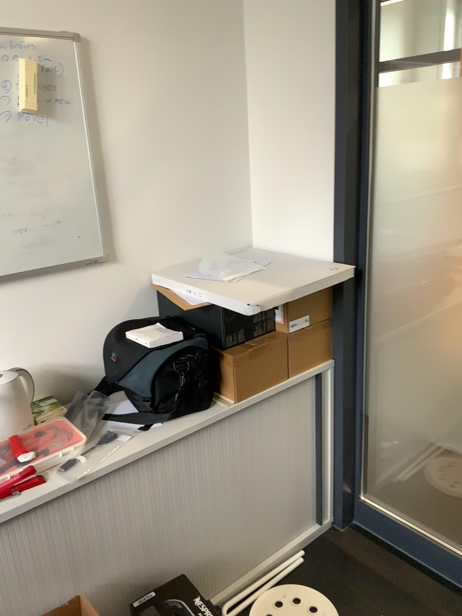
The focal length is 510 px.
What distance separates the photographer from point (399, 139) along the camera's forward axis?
1.80 meters

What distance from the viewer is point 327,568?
198cm

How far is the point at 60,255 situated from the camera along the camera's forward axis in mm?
1651

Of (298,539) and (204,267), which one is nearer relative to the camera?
(204,267)

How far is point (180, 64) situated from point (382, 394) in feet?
5.68

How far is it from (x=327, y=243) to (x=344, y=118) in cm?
43

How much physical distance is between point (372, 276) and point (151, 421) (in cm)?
101

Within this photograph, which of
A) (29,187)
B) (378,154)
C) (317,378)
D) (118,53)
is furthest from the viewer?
(317,378)

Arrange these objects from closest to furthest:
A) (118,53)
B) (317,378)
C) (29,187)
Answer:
1. (29,187)
2. (118,53)
3. (317,378)

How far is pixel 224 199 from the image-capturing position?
2068 mm

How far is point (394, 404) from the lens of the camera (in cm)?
257

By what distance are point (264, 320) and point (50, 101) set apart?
3.18 feet

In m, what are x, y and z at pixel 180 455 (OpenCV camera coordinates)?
(-0.16, 0.48, 1.62)

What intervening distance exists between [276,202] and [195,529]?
1241mm

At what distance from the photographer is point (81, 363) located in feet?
5.92

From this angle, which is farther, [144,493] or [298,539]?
[298,539]

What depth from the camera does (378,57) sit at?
2154 mm

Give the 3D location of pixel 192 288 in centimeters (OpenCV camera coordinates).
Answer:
(-12, -4, 168)

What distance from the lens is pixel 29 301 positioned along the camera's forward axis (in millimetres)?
1625

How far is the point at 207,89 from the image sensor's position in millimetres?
1909

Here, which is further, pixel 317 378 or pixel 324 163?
pixel 317 378

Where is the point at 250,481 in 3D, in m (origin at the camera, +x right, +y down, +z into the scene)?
(0.07, 0.65, 1.85)

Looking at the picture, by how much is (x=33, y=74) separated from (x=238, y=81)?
2.66ft
